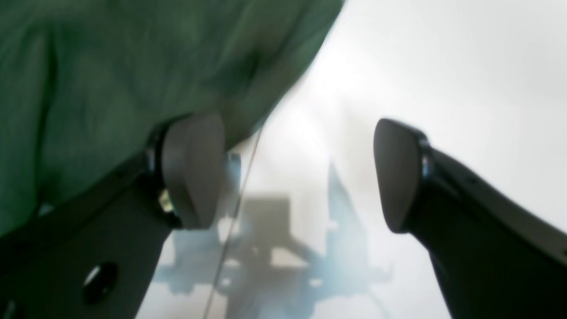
How far from the camera would you say the spot at pixel column 307, row 186 is? 20.7 cm
depth from camera for the spot at pixel column 308, row 241 20.8 cm
How far away from the viewer does the spot at pixel column 175, row 301 sit? 20.7 cm
Looking at this photo, what's the depth of the spot at pixel column 203, row 103? 20.2 cm
the depth at the spot at pixel column 29, row 112? 19.1 cm
Estimate the distance that separates the spot at pixel column 102, row 97 and the spot at pixel column 308, row 241. 18.4 cm
Estimate depth: the spot at pixel column 508, row 161. 21.1 cm
